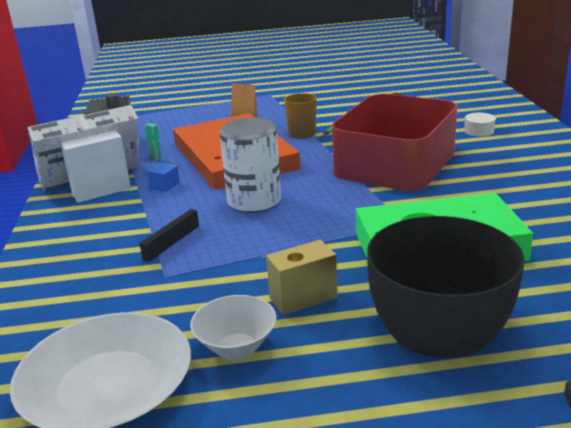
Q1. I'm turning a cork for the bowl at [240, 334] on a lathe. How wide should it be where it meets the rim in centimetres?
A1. 7.7 cm

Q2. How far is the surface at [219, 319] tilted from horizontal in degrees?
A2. 56°

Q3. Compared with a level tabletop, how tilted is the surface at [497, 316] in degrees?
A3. 82°

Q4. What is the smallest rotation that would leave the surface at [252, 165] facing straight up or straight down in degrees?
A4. 90°

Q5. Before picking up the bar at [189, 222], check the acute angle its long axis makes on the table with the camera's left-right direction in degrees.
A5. 58°

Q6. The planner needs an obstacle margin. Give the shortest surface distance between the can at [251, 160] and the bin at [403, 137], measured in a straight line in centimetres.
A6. 9.6 cm

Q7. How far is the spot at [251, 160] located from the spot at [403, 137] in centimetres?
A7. 33.1 cm

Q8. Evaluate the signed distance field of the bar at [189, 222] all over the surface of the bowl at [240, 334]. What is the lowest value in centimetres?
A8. 15.9 cm

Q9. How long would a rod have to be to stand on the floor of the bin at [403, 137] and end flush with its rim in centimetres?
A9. 7.2 cm

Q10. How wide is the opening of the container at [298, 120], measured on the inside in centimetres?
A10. 5.0 cm

